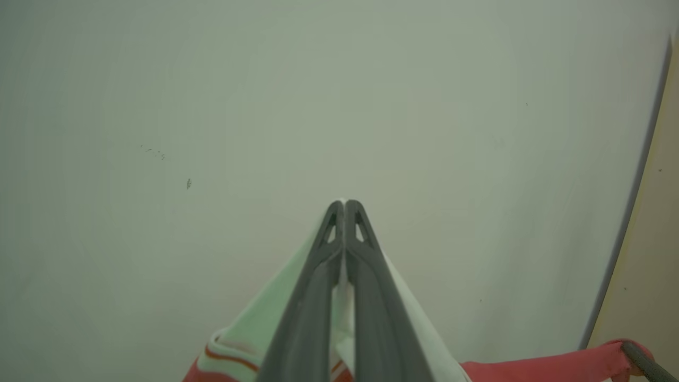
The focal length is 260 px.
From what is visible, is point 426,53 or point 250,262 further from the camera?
point 426,53

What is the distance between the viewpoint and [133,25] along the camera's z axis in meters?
0.21

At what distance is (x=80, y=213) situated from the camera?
210 millimetres

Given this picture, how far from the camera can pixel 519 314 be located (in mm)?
631

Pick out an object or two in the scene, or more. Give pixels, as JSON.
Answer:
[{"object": "garment", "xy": [254, 324]}]

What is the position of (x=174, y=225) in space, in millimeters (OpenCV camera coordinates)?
(-161, 22, 247)

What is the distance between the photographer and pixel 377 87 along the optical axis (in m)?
0.35

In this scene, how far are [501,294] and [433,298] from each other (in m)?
0.23

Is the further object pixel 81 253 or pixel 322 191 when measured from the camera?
pixel 322 191

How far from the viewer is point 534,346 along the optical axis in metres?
0.70

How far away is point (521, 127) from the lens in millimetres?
544

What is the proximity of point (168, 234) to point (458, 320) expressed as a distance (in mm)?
514

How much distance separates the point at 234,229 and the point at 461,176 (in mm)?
382

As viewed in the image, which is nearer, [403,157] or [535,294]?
[403,157]

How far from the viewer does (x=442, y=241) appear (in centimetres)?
44.8

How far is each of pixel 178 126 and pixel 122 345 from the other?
0.21 metres

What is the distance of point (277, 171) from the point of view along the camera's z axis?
0.29m

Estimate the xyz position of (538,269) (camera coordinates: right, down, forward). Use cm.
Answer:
(51.4, 17.1, 65.5)
